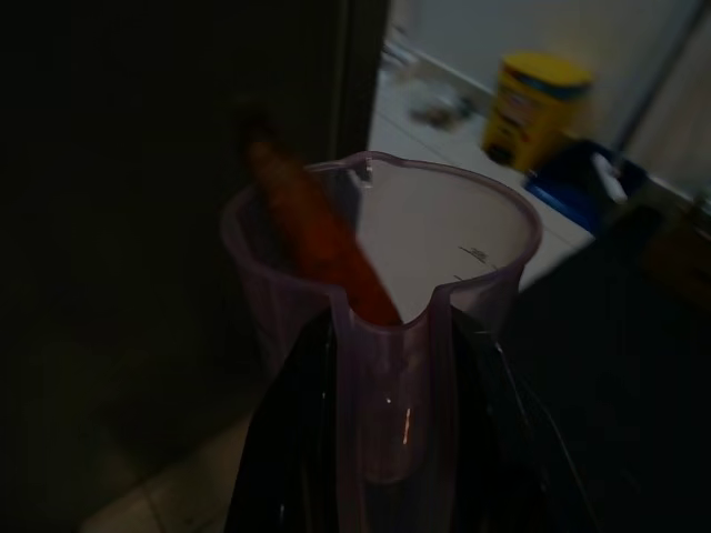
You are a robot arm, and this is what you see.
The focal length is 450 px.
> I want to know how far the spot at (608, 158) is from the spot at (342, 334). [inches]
Approx. 52.9 in
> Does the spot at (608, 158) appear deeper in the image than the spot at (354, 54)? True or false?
True
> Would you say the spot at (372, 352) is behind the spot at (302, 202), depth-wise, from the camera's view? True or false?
False
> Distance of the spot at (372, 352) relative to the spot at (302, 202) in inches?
Approx. 2.4 in
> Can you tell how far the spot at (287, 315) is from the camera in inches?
Approx. 4.4 in
